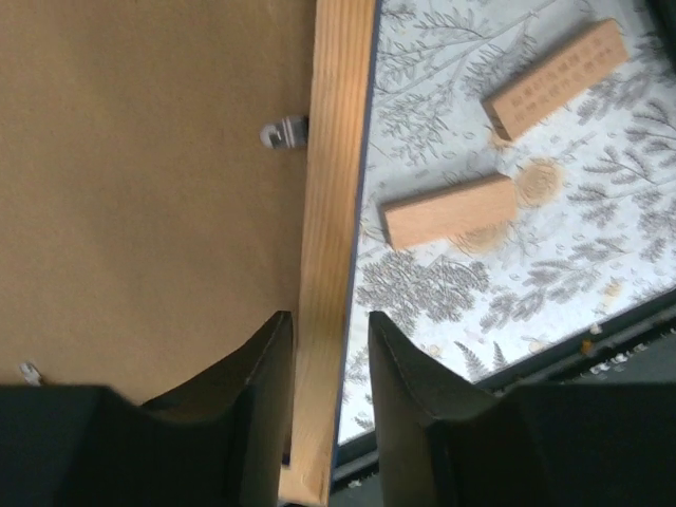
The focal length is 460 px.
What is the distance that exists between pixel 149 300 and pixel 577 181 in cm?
25.2

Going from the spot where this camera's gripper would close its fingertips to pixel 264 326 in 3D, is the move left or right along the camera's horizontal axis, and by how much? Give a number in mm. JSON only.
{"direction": "left", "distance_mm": 18}

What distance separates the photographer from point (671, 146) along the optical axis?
0.907 ft

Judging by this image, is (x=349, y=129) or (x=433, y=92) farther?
(x=433, y=92)

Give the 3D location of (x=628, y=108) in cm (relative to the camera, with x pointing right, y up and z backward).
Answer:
(17.2, 8.6, -26.7)

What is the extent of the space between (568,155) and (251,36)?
208 millimetres

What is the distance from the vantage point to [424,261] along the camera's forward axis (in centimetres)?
28.5

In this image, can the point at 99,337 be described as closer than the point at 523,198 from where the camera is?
Yes

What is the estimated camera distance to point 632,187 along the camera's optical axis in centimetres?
28.3

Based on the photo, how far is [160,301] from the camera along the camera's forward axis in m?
0.200

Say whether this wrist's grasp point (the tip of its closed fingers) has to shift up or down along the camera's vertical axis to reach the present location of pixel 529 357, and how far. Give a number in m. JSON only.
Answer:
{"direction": "down", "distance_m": 0.053}

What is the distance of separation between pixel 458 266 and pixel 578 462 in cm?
26.5

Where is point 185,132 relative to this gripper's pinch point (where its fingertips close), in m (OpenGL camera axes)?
(-0.054, 0.065, -0.018)

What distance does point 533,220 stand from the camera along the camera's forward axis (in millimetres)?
284

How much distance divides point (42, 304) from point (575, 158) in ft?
0.984

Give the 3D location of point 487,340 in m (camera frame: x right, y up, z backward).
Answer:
(0.102, -0.060, -0.309)

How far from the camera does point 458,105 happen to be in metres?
0.257

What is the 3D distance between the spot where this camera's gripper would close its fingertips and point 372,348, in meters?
0.037

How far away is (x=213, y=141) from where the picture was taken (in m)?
0.165

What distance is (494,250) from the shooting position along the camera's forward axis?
11.33 inches

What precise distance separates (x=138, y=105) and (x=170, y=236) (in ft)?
0.169

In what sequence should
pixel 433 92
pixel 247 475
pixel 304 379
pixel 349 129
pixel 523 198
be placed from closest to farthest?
pixel 247 475, pixel 349 129, pixel 304 379, pixel 433 92, pixel 523 198

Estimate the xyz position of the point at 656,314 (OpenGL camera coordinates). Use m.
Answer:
(0.224, -0.043, -0.316)

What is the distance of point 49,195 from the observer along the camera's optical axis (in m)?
0.190

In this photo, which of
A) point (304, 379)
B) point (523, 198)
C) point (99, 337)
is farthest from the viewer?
point (523, 198)

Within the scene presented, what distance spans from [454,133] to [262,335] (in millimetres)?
192

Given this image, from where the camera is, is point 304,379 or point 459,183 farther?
point 459,183
